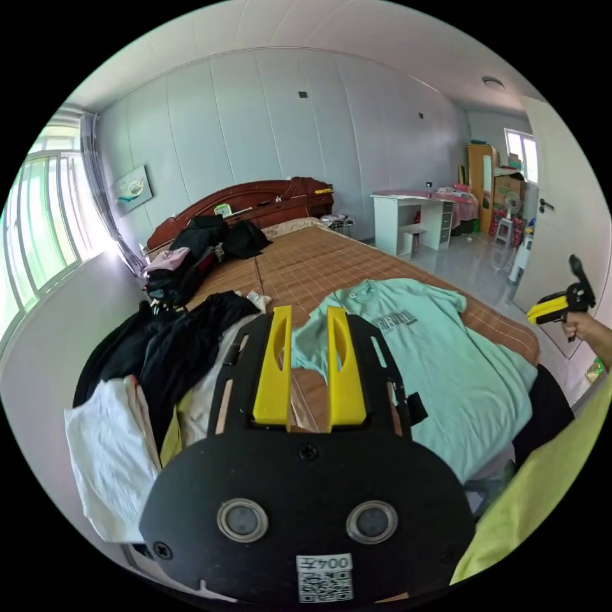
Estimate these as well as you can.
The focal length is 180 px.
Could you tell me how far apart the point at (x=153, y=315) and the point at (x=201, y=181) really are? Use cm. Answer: 165 centimeters.
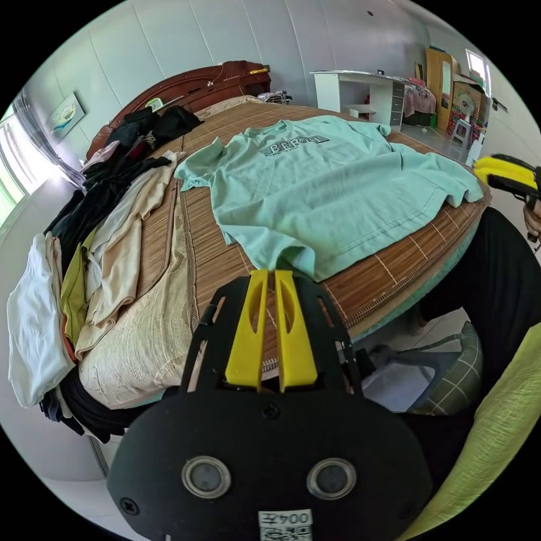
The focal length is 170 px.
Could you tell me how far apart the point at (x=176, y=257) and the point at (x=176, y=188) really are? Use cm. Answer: 29 centimeters.
